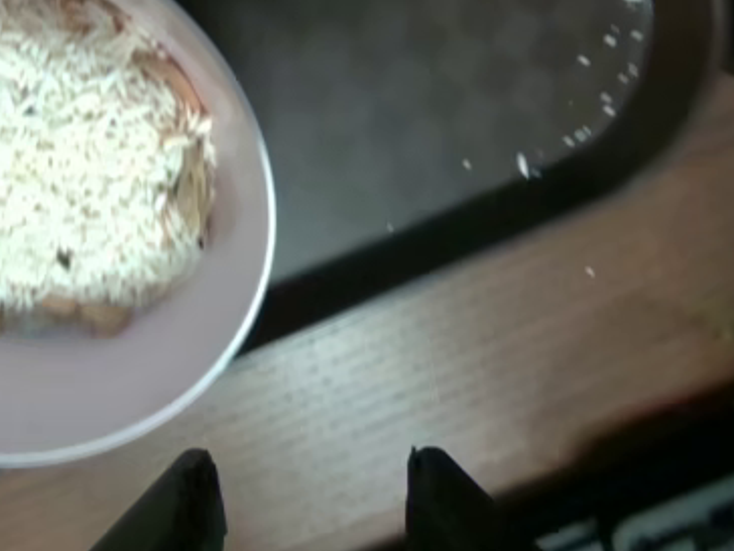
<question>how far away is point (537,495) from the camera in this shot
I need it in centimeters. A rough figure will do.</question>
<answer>approx. 26 cm</answer>
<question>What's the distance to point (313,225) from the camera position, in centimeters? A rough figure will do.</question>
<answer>approx. 19 cm</answer>
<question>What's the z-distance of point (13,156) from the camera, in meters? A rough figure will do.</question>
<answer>approx. 0.15 m</answer>
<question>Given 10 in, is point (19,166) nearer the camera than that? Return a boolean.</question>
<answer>true</answer>
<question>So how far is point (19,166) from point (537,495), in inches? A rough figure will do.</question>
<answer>approx. 9 in</answer>
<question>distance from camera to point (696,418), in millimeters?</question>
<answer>approx. 268 mm</answer>
